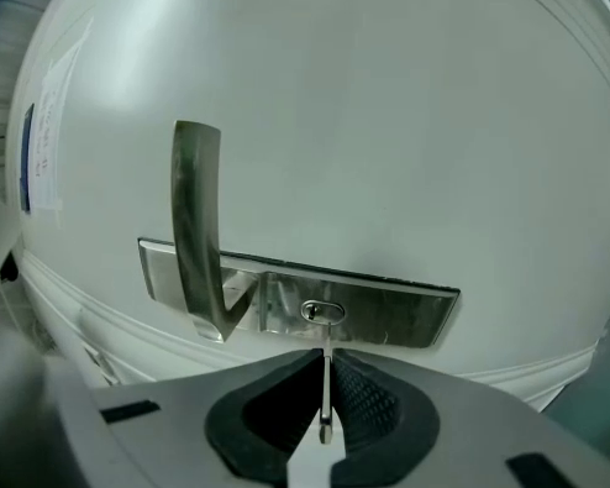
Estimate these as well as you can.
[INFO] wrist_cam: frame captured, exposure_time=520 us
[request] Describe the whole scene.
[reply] A gripper with dark, textured fingers holds a thin metal piece up to the lock on a pale door. The door has a shiny metal handle mounted on a long metal plate, and the view looks turned sideways. A white sheet of paper with writing is fixed to the door at the left.
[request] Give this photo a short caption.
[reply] Gripper at a door lock
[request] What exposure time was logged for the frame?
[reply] The logged exposure time was 520 us.
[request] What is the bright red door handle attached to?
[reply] The handle is silver, not red; it's on a metal plate.
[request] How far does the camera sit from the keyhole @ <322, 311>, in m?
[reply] About 0.149 meters from the camera.
